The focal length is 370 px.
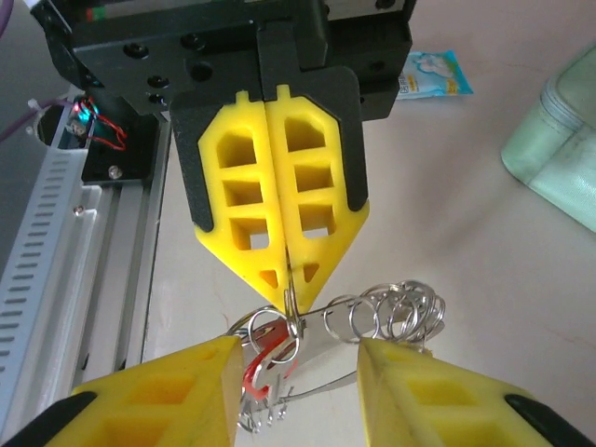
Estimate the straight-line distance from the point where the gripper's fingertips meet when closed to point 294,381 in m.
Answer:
0.207

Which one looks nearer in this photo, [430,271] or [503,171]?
[430,271]

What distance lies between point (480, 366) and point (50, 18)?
43.9 centimetres

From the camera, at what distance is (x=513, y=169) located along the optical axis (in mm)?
383

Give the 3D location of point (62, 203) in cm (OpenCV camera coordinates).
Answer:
(-23.1, -2.0, 35.9)

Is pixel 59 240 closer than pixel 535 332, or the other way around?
pixel 535 332

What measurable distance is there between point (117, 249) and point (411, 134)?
0.332 m

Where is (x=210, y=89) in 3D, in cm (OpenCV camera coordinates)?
(-2.4, -3.8, 10.3)

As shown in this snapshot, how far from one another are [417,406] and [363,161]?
0.063 m

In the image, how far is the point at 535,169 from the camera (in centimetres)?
36.0

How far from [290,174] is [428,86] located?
15.70 inches

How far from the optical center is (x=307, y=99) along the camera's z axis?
0.100 m

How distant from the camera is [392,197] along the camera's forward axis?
1.216ft

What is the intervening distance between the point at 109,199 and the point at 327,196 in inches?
12.85

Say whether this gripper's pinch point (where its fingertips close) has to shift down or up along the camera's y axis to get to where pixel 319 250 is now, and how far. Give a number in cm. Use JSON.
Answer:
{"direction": "up", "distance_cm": 2.6}

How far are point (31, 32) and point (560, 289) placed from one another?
2.331 feet

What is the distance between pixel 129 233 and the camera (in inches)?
13.56

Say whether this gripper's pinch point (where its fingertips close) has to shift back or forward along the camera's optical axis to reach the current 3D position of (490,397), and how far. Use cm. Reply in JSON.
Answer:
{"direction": "back", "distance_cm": 3.1}

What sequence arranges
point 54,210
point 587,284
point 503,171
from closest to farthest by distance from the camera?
point 587,284 < point 54,210 < point 503,171

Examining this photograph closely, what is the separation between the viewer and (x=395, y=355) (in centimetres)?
8.0

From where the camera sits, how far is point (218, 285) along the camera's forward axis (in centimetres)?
31.9

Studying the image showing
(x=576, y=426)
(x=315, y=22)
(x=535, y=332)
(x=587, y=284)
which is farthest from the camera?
(x=587, y=284)

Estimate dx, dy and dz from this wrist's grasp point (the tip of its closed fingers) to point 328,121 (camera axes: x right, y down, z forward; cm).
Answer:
(0.7, -6.2, 0.6)

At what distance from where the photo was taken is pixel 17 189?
0.367 meters

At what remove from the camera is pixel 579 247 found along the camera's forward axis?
0.345 metres

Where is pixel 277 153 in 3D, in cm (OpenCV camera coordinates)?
(-0.5, -1.9, 10.1)
